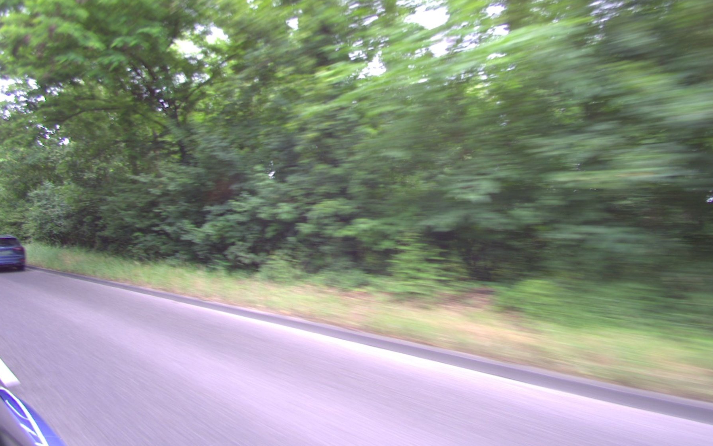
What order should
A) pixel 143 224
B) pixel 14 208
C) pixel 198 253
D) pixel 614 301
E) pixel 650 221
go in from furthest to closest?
1. pixel 14 208
2. pixel 143 224
3. pixel 198 253
4. pixel 650 221
5. pixel 614 301

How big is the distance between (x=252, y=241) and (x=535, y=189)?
7.65 m

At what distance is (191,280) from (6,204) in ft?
87.0

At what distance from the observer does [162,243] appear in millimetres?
12585

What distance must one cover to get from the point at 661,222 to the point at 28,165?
33611mm

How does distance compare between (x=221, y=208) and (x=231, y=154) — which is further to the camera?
(x=221, y=208)

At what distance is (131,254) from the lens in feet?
46.4

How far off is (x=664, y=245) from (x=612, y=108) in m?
2.05

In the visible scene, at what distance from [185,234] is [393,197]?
6.26m

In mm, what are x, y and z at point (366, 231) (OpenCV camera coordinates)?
(206, 173, 8018)

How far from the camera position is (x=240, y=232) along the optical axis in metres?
11.1

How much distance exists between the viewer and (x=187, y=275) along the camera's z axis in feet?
31.9

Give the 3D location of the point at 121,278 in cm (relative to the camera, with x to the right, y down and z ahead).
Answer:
(-662, 152, 1097)

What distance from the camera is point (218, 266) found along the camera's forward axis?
37.2 ft

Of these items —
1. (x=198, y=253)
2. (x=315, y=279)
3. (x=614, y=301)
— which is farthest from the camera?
(x=198, y=253)

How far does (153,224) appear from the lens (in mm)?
12698

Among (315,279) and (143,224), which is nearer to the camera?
(315,279)

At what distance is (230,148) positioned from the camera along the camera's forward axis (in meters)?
9.75

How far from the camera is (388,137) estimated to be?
22.5ft

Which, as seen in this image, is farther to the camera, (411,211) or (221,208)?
(221,208)

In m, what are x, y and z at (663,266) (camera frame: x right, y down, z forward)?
(4.20, 0.58, 5.55)

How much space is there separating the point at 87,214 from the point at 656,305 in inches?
901

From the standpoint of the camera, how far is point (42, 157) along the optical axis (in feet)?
82.9
